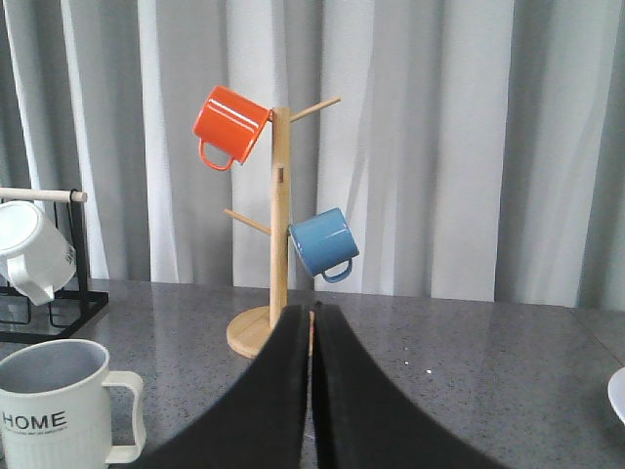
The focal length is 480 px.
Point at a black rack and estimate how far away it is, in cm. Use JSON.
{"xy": [76, 305], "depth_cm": 68.6}
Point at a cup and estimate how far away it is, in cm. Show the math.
Pixel: (230, 121)
Edges: (198, 116), (253, 145)
Span in the image = sqrt((253 - 198)**2 + (145 - 116)**2) = 62 px
True span ~ 6.7 cm
Depth = focal length * true span / span in the image = 480 * 6.7 / 62 = 51.9 cm
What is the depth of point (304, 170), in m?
0.740
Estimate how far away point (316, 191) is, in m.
0.748
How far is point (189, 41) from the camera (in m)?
0.696
